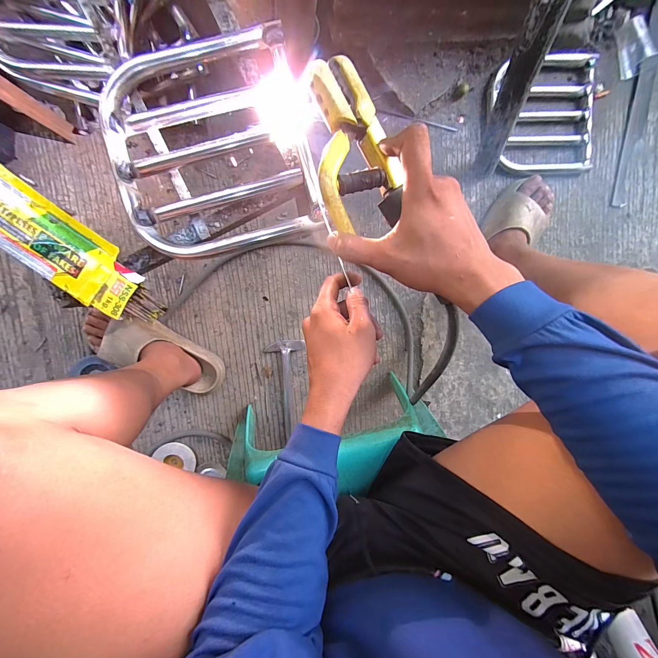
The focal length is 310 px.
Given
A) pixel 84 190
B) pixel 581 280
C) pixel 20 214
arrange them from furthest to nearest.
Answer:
1. pixel 84 190
2. pixel 581 280
3. pixel 20 214

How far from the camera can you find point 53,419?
0.860ft

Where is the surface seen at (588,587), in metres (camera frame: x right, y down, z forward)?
(0.228, 0.227, 0.270)

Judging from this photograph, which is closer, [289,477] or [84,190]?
[289,477]

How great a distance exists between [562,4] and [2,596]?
764mm

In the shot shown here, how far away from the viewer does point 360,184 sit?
28.3 cm

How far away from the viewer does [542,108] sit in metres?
0.70

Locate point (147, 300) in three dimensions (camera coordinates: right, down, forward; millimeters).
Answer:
(-234, -37, 396)

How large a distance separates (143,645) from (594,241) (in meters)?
1.04

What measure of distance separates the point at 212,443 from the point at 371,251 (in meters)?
0.65

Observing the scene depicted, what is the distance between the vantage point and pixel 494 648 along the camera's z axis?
210 millimetres

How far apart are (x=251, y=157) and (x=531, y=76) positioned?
514 millimetres

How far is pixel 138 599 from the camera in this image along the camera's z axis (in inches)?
8.94

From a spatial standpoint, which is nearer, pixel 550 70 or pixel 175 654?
pixel 175 654

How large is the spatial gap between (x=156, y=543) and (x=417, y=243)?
1.064ft

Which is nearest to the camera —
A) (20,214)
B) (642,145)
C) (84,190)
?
(20,214)

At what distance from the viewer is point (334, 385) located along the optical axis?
283mm

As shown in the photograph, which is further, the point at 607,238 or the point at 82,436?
the point at 607,238

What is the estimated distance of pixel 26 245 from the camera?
359 mm

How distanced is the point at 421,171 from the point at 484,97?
64.7 cm

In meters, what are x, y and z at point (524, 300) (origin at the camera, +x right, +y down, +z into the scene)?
(0.151, -0.022, 0.237)

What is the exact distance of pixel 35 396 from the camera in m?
0.28

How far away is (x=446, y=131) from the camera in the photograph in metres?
0.69
